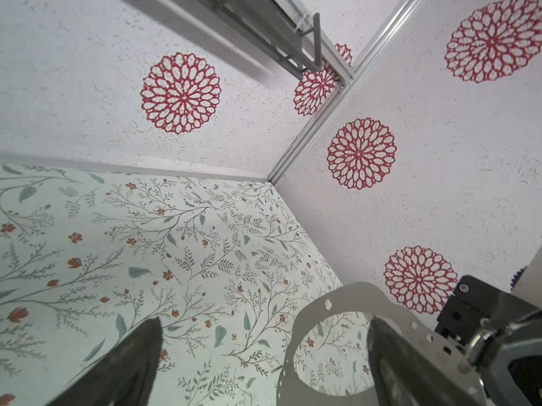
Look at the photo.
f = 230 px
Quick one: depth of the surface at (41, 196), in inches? Around 13.1 inches
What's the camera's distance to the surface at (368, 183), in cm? Around 71.9 centimeters
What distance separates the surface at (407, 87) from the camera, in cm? Around 64.8 centimeters
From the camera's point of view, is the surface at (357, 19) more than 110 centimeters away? Nope
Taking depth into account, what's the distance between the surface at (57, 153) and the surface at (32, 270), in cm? Around 23.0 centimeters
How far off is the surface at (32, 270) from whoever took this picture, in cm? Around 27.3 centimeters
